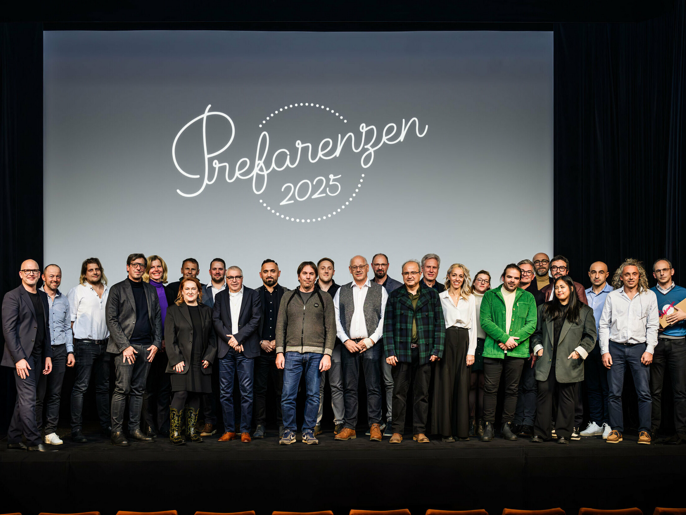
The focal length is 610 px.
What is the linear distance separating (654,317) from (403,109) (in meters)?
3.12

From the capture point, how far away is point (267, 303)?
5.13 m

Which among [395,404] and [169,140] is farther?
[169,140]

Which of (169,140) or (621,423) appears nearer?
(621,423)

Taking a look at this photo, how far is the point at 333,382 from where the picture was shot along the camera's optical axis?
5.04 m

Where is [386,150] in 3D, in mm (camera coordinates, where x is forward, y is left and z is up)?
(6368, -446, 1105)

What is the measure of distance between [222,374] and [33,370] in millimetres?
1400

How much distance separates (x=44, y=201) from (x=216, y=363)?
263 cm

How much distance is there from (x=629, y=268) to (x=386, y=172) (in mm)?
2517

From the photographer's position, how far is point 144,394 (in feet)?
16.4

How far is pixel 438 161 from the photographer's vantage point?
6376mm

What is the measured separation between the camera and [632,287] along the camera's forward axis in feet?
16.3

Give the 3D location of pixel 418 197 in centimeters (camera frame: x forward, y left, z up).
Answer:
(634, -78, 61)

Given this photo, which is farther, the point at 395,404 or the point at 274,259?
the point at 274,259

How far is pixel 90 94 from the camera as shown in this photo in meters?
6.32

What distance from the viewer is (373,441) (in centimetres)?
477

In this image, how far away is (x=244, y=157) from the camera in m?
6.32

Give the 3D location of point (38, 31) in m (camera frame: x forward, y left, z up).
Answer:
(6.09, 3.03, 2.25)

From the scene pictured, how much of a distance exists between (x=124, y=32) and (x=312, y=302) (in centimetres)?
369

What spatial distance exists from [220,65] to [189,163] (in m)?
1.07

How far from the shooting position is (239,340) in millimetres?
4896
